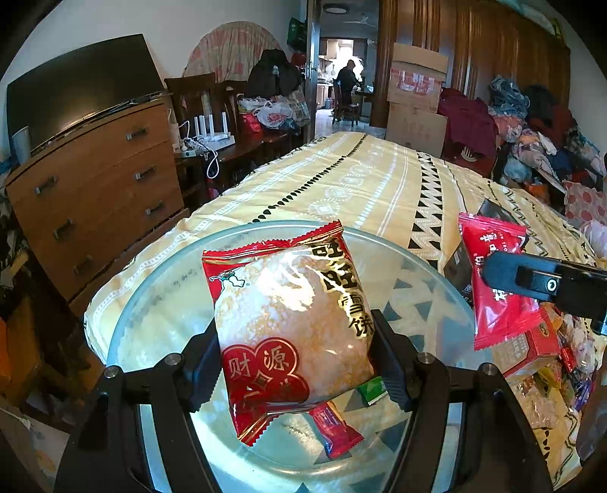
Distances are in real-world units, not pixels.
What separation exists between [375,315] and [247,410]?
7.1cm

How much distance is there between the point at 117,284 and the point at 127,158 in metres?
0.687

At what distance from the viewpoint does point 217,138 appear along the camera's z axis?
122.3 centimetres

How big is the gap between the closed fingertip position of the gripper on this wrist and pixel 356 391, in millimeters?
187

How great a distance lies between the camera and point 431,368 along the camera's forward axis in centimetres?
6.5

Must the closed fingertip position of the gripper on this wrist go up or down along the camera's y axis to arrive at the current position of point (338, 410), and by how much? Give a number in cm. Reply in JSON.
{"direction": "down", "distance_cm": 14.9}

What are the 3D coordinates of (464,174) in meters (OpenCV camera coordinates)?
(0.837, -0.402, 0.944)

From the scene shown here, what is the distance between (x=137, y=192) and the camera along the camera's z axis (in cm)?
81.5

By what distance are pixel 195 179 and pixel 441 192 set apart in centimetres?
131.2

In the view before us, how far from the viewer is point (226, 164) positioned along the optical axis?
120.2 cm

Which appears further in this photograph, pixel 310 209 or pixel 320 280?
pixel 310 209

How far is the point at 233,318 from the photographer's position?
0.306 ft

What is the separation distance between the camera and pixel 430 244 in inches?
19.40

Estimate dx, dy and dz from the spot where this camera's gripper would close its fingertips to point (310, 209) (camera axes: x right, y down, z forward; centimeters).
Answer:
(2.0, -13.8, 41.9)

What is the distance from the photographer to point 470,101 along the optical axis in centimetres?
114.5

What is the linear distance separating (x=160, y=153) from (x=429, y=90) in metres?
1.741

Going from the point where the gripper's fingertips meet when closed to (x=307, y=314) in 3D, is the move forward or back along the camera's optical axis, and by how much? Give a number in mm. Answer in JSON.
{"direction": "back", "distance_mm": 36}

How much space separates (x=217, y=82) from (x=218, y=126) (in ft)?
1.489

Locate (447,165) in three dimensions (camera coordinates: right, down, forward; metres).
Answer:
(0.776, -0.466, 1.012)

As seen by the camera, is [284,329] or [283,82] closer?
[284,329]

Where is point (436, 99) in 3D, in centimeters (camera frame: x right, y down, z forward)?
(96.5, -109.3, 119.6)

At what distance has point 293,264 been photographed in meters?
0.108

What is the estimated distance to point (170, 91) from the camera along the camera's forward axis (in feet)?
3.281

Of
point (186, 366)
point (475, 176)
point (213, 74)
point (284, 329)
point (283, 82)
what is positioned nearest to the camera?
point (186, 366)

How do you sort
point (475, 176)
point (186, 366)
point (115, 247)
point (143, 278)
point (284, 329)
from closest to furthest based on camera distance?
point (186, 366)
point (284, 329)
point (143, 278)
point (115, 247)
point (475, 176)

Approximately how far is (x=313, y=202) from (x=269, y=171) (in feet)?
0.689
